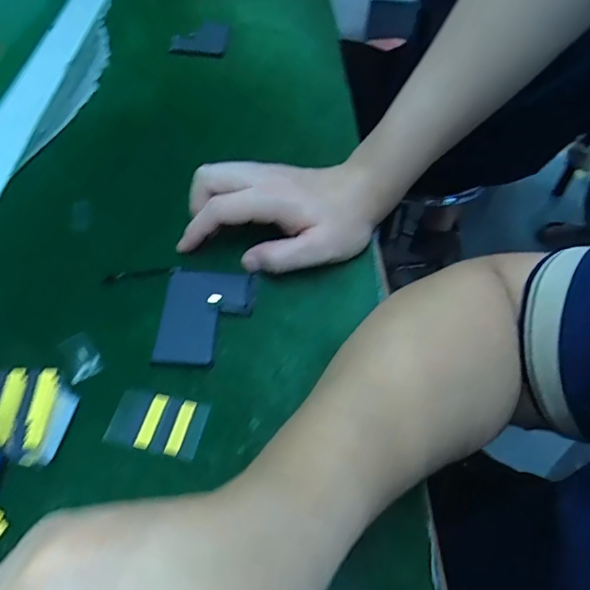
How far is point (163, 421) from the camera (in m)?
0.28
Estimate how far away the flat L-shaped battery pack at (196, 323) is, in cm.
33.3
